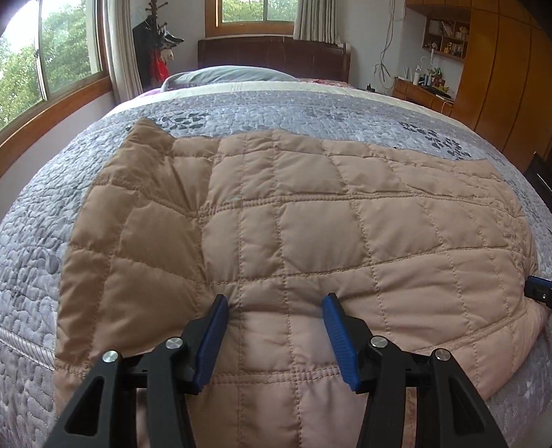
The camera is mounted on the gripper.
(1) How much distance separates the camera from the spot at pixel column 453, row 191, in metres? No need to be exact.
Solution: 0.17 metres.
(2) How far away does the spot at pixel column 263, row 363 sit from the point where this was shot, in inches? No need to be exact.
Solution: 4 inches.
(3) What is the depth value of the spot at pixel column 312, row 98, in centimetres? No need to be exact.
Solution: 50 centimetres.
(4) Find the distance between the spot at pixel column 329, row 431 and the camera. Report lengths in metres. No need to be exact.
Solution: 0.07 metres.
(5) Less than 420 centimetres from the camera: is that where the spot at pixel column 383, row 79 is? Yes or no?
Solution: Yes.
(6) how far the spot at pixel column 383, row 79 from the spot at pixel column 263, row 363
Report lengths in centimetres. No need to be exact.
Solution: 336 centimetres.
